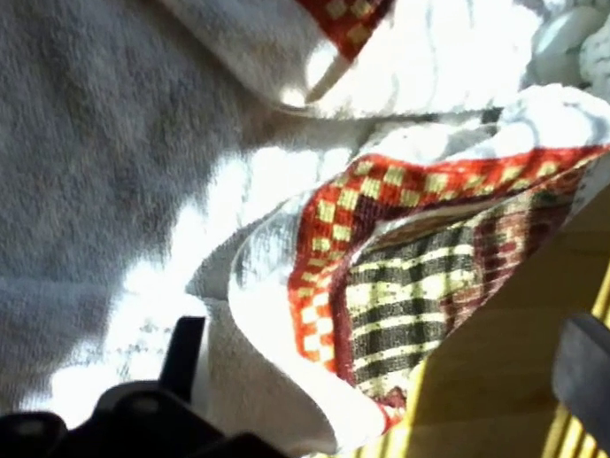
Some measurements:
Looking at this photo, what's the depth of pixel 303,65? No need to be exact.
0.25 meters
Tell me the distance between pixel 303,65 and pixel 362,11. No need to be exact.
0.03 meters
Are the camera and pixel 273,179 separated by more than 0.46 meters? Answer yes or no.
no
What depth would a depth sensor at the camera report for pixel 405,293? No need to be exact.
0.30 meters
